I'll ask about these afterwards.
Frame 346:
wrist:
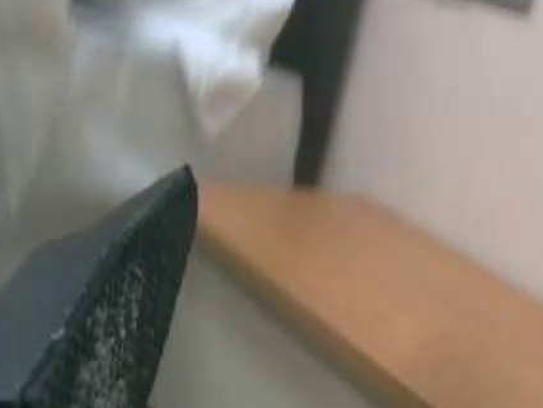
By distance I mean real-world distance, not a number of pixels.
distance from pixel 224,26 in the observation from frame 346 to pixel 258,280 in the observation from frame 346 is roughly 7.2 inches
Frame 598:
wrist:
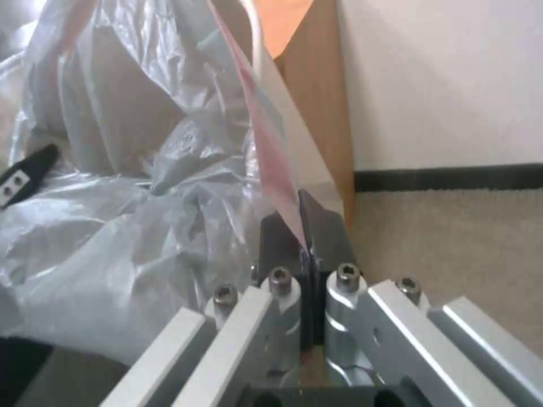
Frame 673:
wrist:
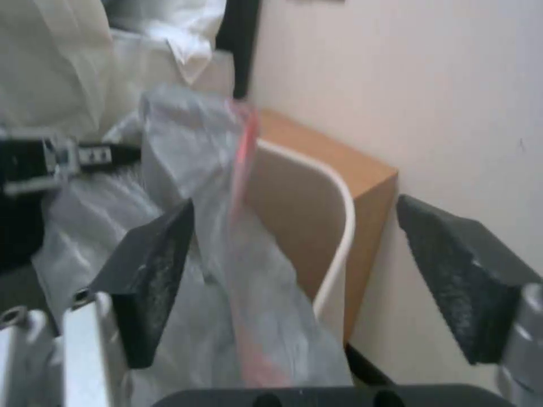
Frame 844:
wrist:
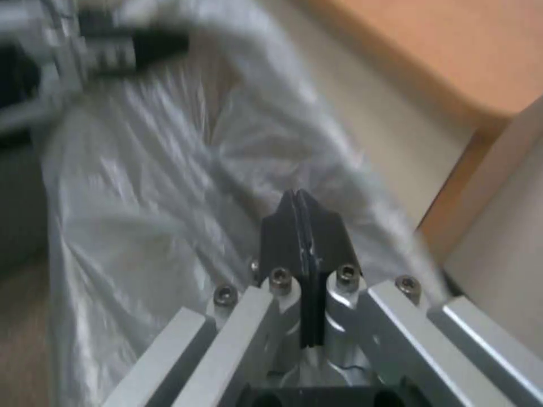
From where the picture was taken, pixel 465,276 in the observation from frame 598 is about 22.9 inches away.
